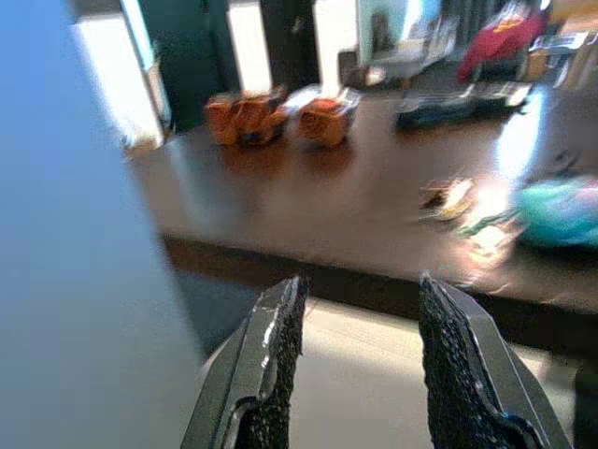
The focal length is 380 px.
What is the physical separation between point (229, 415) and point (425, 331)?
59 millimetres

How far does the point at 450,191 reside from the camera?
379mm

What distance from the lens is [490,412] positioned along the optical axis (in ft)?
0.223

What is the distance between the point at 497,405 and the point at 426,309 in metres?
0.036

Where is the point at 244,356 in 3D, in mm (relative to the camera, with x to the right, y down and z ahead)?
(-12, 27, 78)

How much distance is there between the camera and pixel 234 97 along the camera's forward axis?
0.785 meters

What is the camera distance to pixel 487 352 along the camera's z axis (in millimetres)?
76

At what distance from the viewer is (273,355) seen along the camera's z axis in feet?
0.260

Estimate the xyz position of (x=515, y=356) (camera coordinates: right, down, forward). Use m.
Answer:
(0.042, 0.027, 0.075)

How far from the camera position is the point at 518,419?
0.065 m

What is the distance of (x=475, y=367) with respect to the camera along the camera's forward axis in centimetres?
7.5

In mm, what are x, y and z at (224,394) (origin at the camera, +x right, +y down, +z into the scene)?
(-15, 32, 71)

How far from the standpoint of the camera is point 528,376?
7.2 cm

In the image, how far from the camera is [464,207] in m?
0.347
